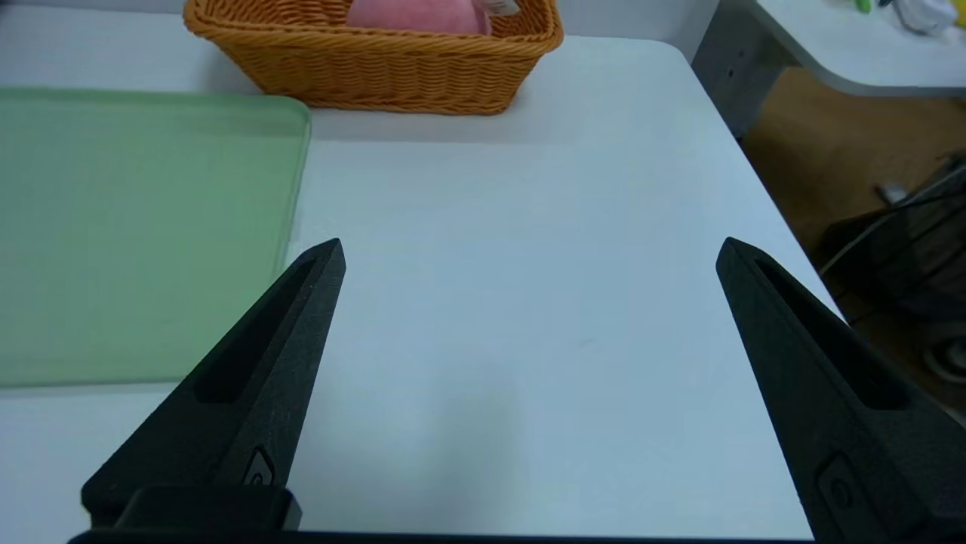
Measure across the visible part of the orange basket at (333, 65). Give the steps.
True size ~ 24.7 cm
Edges: (229, 57), (540, 57)
Apparent size = 540 - 229 = 311 px
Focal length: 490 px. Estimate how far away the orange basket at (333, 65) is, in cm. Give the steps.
Depth = focal length * true size / apparent size = 490 * 24.7 / 311 = 38.9 cm
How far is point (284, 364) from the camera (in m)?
0.084
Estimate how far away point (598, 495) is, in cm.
26.5
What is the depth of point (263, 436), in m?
0.075
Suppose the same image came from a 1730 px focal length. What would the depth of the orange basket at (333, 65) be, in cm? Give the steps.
Depth = focal length * true size / apparent size = 1730 * 24.7 / 311 = 137.4 cm
